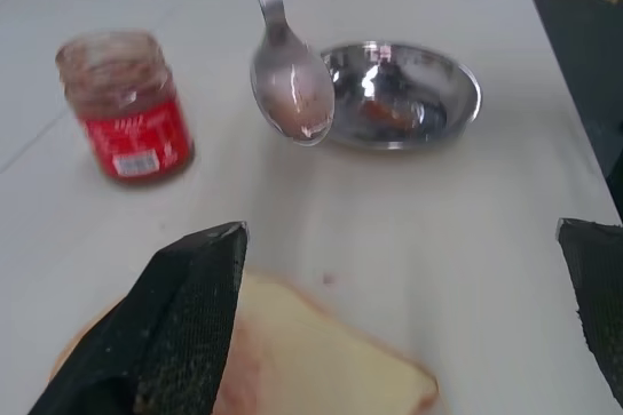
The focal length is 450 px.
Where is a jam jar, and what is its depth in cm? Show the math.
Pixel: (116, 72)
Endpoints: (102, 32), (148, 180)
Apparent size = sqrt((148 - 102)**2 + (180 - 32)**2) = 155 px
Real size ~ 9.0 cm
Depth = focal length * real size / apparent size = 450 * 9.0 / 155 = 26.1 cm
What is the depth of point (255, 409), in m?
0.180
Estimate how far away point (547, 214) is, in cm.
27.5
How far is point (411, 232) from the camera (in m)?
0.262
